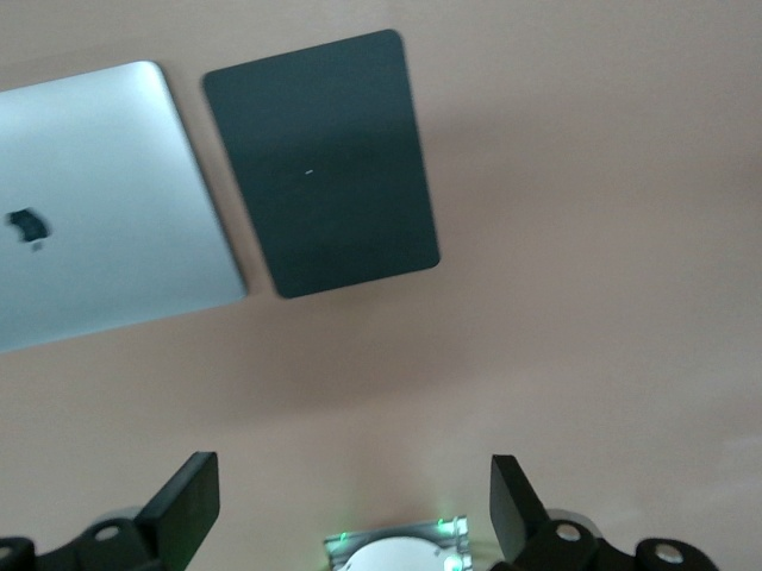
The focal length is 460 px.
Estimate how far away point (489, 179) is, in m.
0.416
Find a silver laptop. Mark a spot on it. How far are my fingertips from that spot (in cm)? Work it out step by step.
Where the fingertips would meet: pixel (355, 465), depth ≈ 16.4 cm
Silver laptop: pixel (112, 237), depth ≈ 40.3 cm
Forward = object depth - fingertip depth = 40.3 - 16.4 = 23.9 cm
Right of the fingertips ≈ -22.9 cm
Down from the fingertips ≈ -10.9 cm
Distance = √(forward² + right² + down²) = √(23.9² + (-22.9)² + (-10.9)²) = 34.8 cm
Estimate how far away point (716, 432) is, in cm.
58.4
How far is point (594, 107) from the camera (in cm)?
39.3
